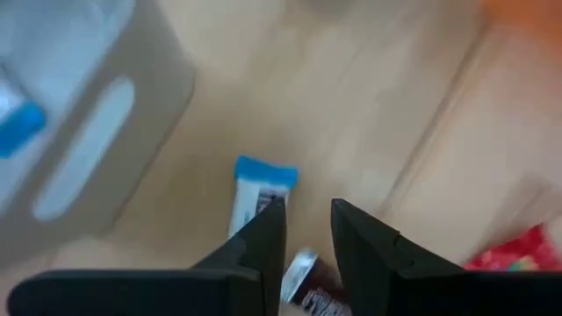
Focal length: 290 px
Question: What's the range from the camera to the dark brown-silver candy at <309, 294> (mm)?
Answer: About 148 mm.

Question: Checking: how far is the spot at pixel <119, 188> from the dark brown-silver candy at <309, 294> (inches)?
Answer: About 4 in.

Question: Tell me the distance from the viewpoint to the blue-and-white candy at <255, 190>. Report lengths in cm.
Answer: About 15 cm.

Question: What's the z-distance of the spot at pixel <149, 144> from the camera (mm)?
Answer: About 151 mm.

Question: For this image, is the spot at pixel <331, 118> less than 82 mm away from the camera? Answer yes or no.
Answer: No.

